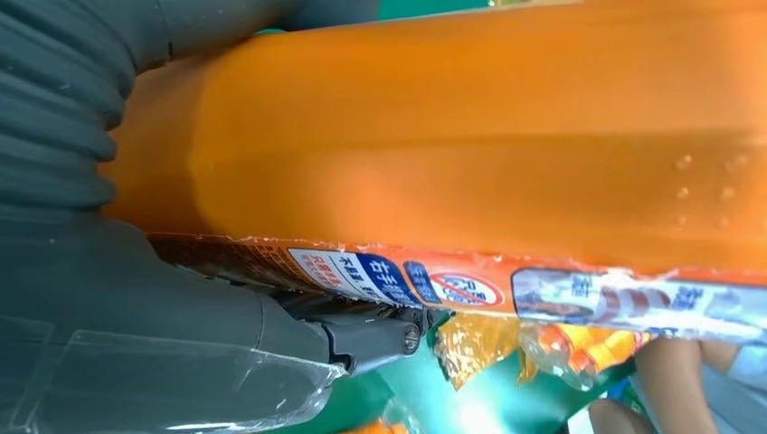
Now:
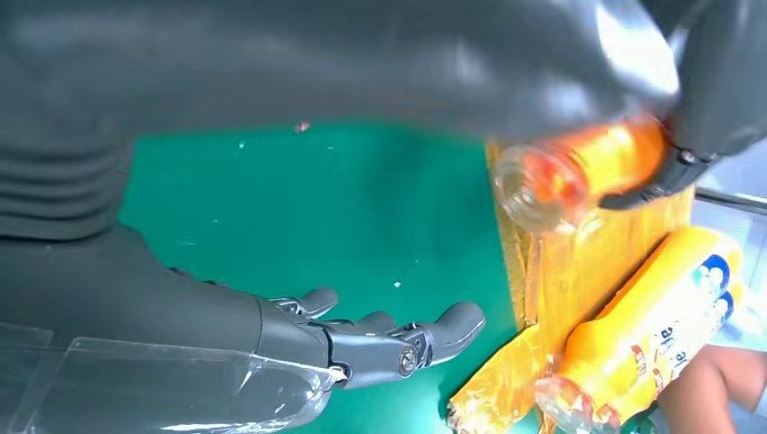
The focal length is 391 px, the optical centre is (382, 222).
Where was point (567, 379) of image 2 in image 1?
[550, 323]
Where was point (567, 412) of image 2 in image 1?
[546, 352]
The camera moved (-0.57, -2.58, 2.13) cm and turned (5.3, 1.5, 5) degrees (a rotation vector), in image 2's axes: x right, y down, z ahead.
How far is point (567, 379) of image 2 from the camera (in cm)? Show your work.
In image 1: (550, 323)
Lens distortion: small
Corrected for the turn = (550, 323) rotated by (-5.3, -1.5, -5) degrees = (552, 346)
Parallax in y = 346 - 379 = -33 px
Pixels from centre = 346 - 222 = 124 px
Depth = (focal length * move down - pixels from centre * move ahead) / parallax = (391 * (-2.58) - 124 * 2.13) / (-33) = (-1008.78 - 264.12) / (-33) = -1272.9 / (-33) = 38.6 cm
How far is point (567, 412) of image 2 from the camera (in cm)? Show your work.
In image 1: (546, 352)
Lens distortion: small
Corrected for the turn = (546, 352) rotated by (-5.3, -1.5, -5) degrees = (552, 377)
Parallax in y = 377 - 412 = -35 px
Pixels from centre = 377 - 222 = 155 px
Depth = (focal length * move down - pixels from centre * move ahead) / parallax = (391 * (-2.58) - 155 * 2.13) / (-35) = (-1008.78 - 330.15) / (-35) = -1338.93 / (-35) = 38.3 cm
